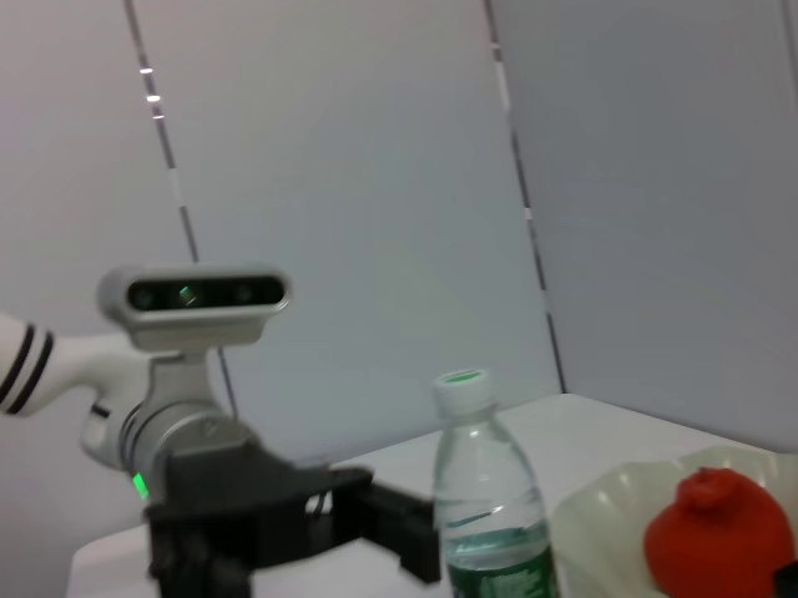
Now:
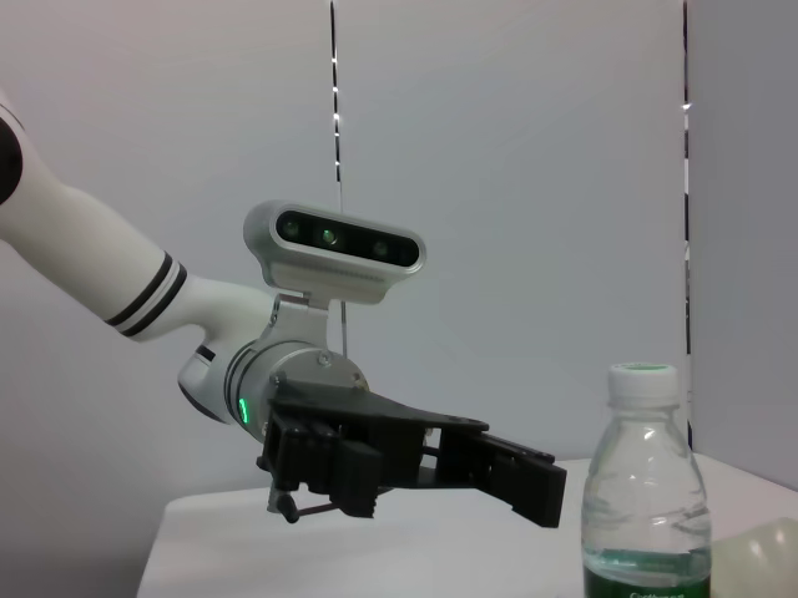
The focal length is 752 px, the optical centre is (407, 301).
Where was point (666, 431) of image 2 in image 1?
[489, 428]
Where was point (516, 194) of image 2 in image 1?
[362, 184]
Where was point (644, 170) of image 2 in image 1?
[477, 139]
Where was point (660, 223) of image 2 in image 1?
[501, 187]
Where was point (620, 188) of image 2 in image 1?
[458, 161]
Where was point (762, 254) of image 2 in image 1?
[591, 205]
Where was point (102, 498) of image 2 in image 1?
[9, 563]
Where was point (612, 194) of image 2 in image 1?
[452, 168]
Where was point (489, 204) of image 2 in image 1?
[338, 199]
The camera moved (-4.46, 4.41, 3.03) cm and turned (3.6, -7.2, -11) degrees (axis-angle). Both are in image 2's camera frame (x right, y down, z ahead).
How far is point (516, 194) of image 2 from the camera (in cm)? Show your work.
Same point in image 1: (362, 184)
Lens distortion: small
With the camera's turn undone = (362, 184) rotated by (-3.6, 7.2, 11) degrees = (475, 234)
Disparity in x = 475 − 516 = -41 px
Pixels from centre = 475 − 407 = 68 px
Depth = (focal length × move right − pixels from centre × move ahead) ÷ disparity = (752 × (-4.46) − 68 × 3.03) ÷ (-41) = (-3353.92 − 206.04) ÷ (-41) = -3559.96 ÷ (-41) = 86.8 cm
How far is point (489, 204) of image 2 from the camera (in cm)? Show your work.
Same point in image 1: (338, 199)
Lens distortion: small
With the camera's turn undone = (338, 199) rotated by (-3.6, 7.2, 11) degrees = (448, 245)
Disparity in x = 448 − 489 = -41 px
Pixels from centre = 448 − 407 = 41 px
Depth = (focal length × move right − pixels from centre × move ahead) ÷ disparity = (752 × (-4.46) − 41 × 3.03) ÷ (-41) = (-3353.92 − 124.23) ÷ (-41) = -3478.15 ÷ (-41) = 84.8 cm
